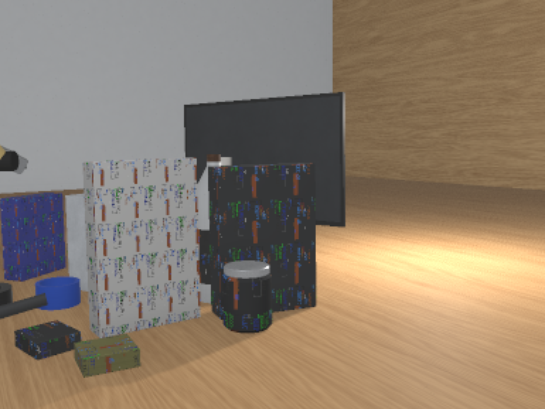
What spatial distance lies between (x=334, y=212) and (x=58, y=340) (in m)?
0.738

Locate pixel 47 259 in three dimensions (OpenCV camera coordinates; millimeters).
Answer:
(-593, 146, 1423)

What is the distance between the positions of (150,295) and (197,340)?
128 mm

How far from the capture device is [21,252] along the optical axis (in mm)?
1339

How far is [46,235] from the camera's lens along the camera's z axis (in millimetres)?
1415

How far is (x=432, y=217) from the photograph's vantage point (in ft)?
7.894

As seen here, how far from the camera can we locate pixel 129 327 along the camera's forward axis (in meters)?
0.981

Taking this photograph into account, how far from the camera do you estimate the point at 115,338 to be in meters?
0.869

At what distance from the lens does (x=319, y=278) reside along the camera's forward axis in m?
1.371

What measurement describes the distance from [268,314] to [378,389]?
0.911 ft

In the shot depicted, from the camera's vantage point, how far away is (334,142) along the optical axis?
1.363 meters

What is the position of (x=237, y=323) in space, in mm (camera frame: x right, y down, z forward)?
(-63, 209, 975)

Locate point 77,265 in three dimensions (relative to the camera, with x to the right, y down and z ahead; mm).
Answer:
(-455, 142, 1262)

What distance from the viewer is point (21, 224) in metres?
1.335

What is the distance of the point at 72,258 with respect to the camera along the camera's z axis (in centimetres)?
126.8
